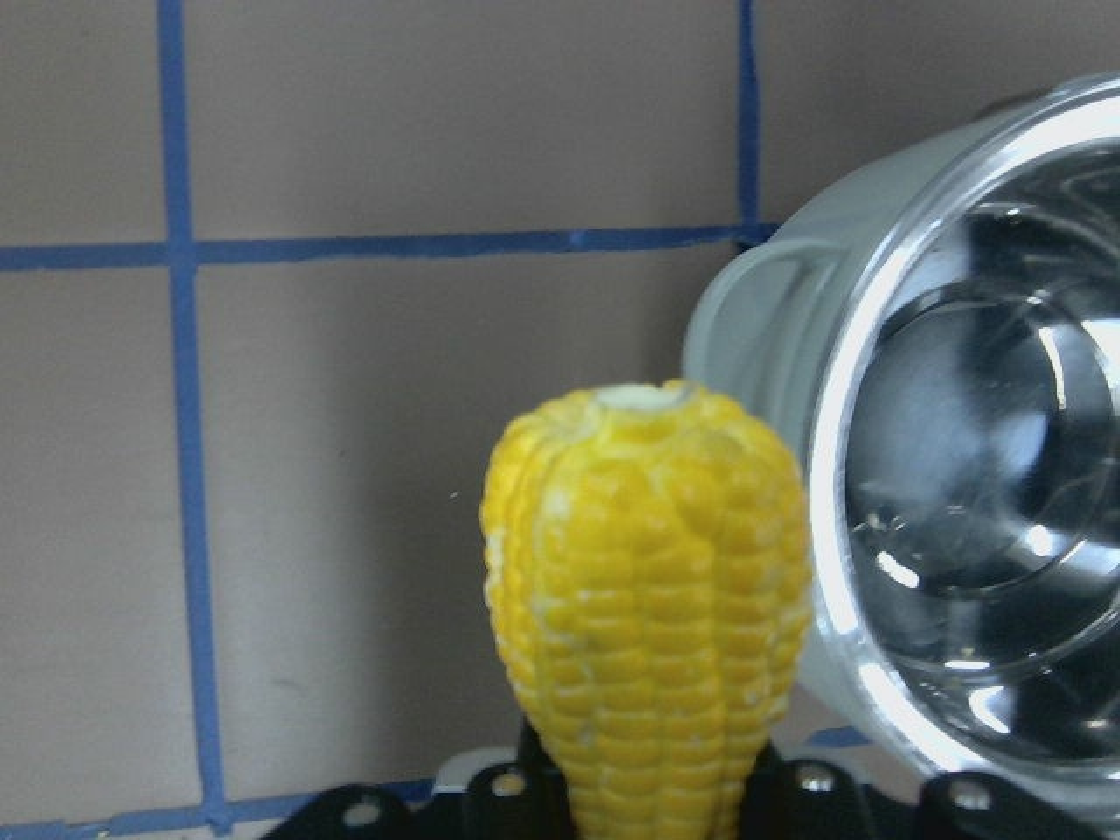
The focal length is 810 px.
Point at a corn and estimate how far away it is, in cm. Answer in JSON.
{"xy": [643, 506], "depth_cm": 11.2}
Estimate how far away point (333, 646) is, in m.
0.37
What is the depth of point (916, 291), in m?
0.34
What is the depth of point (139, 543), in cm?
35.3
